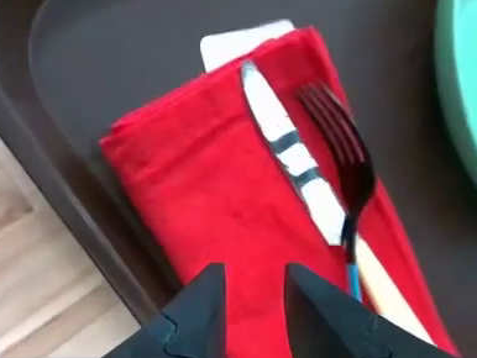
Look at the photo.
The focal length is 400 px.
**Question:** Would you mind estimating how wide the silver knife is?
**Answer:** 1.6 centimetres

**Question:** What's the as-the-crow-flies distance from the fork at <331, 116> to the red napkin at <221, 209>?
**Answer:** 7.5 centimetres

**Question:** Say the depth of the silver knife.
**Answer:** 20.0 centimetres

